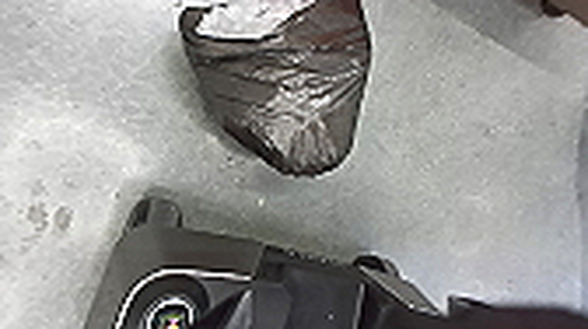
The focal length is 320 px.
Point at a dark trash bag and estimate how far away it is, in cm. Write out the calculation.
Pixel: (281, 82)
Edges: (201, 93), (362, 85)
Size in the image = sqrt((362 - 201)**2 + (93 - 85)**2) = 161 px
Physical size ~ 26.0 cm
Depth = focal length * physical size / size in the image = 320 * 26.0 / 161 = 51.7 cm
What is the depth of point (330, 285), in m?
0.571
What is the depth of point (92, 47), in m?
0.551
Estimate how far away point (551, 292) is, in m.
1.505
